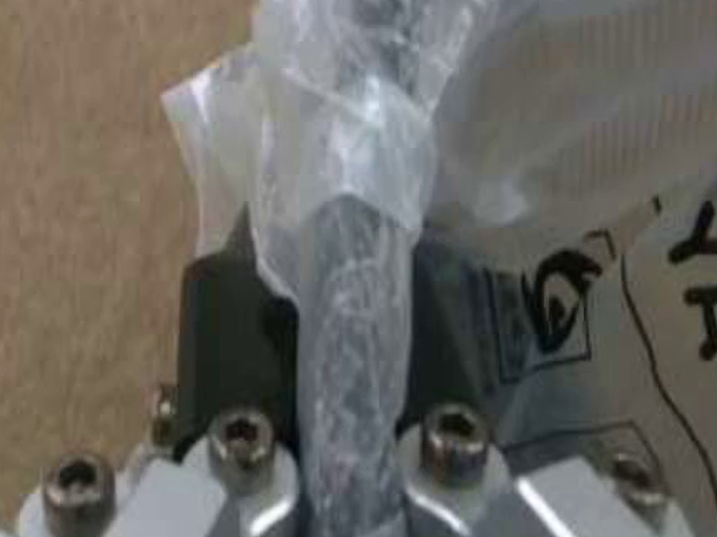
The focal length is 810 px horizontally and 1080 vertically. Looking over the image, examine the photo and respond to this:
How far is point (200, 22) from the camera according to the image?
44.7 centimetres

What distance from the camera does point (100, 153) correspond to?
0.41 m

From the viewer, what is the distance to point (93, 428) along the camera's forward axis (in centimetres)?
36.0

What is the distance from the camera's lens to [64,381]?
364 mm

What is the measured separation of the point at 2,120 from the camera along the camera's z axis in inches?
15.92

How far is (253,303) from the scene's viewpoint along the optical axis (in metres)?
0.12

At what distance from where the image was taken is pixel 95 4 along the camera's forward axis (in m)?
0.44

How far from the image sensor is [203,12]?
450 mm

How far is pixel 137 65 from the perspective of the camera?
43.0 centimetres

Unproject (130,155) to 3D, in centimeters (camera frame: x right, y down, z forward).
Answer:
(-11.8, -4.4, 41.1)
